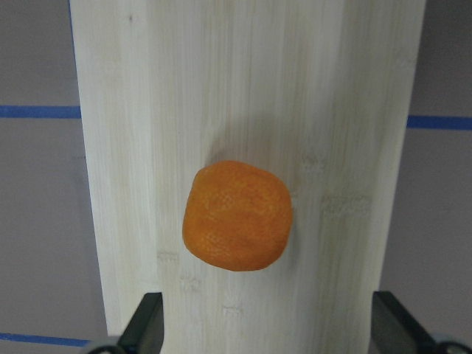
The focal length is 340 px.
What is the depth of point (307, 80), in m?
0.24
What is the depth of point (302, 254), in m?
0.28
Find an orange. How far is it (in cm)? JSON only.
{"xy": [238, 212], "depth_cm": 20.8}
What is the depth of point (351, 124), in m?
0.24
